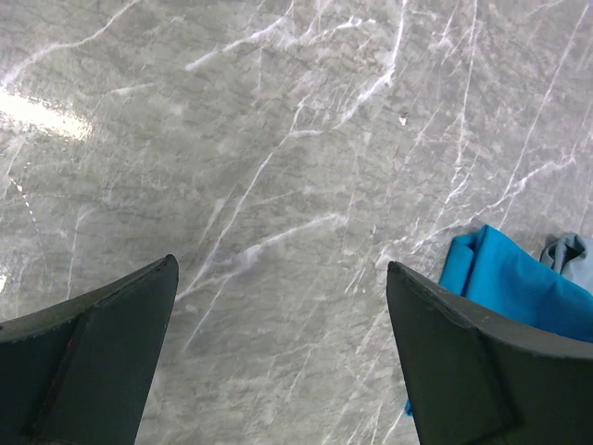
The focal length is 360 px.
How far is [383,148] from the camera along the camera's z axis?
32.1cm

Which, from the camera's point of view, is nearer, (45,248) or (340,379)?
(45,248)

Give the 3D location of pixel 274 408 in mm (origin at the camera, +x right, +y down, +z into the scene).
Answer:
(-17, 149, 294)

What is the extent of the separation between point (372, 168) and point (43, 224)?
243 mm

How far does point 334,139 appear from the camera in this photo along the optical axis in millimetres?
292

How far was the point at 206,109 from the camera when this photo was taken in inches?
9.22

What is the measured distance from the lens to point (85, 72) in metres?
0.197

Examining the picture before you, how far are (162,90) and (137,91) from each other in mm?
14

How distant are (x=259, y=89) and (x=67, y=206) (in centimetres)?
14.2

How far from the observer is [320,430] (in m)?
0.324

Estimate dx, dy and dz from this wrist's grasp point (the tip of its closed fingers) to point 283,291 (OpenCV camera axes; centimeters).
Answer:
(-0.3, 3.4, 13.5)

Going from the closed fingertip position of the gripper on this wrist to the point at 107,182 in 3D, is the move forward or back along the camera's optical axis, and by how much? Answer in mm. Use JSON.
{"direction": "forward", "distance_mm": 60}

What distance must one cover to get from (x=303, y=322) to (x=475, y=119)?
285 millimetres

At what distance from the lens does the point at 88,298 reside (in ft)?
0.330

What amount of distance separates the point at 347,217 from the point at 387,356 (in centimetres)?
15.4

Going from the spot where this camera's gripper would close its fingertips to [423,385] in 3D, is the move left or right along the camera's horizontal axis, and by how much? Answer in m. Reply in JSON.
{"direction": "right", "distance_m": 0.044}

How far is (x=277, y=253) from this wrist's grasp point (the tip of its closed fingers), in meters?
0.128

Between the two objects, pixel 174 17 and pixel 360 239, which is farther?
pixel 360 239

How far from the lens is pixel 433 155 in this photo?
0.358m

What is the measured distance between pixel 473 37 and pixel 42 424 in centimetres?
44.5

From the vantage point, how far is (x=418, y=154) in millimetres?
346

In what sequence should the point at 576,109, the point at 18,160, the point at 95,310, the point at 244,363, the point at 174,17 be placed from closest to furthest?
the point at 95,310 → the point at 18,160 → the point at 174,17 → the point at 244,363 → the point at 576,109

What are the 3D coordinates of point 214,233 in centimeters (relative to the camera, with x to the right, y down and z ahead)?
(-5.5, 0.6, 24.8)

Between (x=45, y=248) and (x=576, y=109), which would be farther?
(x=576, y=109)

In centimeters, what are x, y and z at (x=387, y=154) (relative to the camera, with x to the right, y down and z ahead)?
(8.3, -6.3, 32.5)

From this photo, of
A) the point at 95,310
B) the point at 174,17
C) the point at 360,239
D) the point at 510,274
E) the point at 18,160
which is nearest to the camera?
the point at 95,310

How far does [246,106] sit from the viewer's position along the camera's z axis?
0.249m
